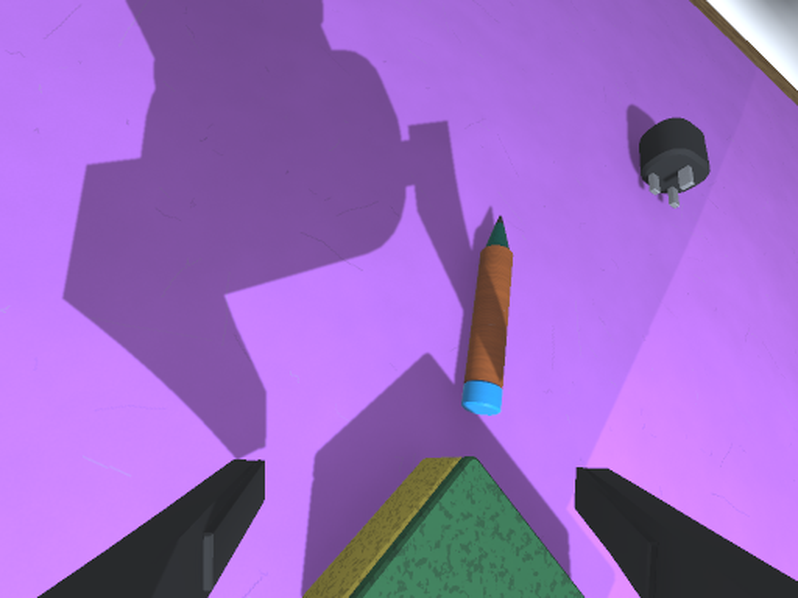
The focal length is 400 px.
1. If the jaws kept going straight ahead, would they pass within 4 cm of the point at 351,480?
yes
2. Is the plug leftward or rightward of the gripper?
right
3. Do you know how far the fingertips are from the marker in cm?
about 8.1 cm
